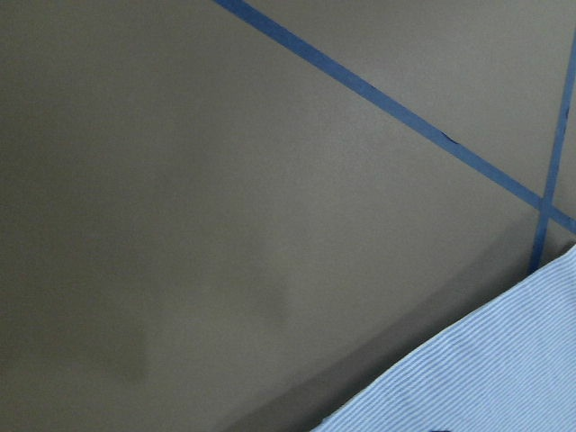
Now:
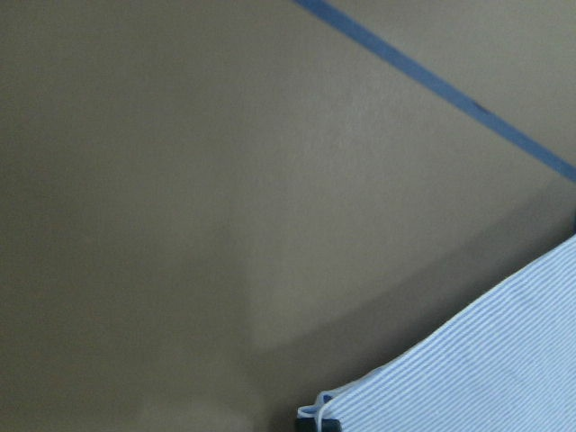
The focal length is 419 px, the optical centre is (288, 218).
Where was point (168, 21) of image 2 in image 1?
[177, 19]
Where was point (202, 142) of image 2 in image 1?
[200, 128]
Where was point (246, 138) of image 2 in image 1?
[239, 127]
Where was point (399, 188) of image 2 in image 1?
[375, 182]
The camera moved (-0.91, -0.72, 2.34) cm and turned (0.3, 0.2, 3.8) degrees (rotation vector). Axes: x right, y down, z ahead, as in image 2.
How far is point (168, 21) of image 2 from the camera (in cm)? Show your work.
Same point in image 1: (177, 19)
Lens distortion: small
With the camera's turn undone = (177, 19) rotated by (-0.3, -0.2, -3.8) degrees = (163, 29)
Shift in y = 29 - 21 = 8 px, too small to triangulate
Depth by eye ≈ 17.7 cm
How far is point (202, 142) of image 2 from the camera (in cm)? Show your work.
Same point in image 1: (200, 128)
Lens distortion: small
With the camera's turn undone = (200, 128) rotated by (-0.3, -0.2, -3.8) degrees = (193, 136)
Shift in x = 193 - 202 = -9 px, too small to triangulate
Depth by eye ≈ 17.7 cm
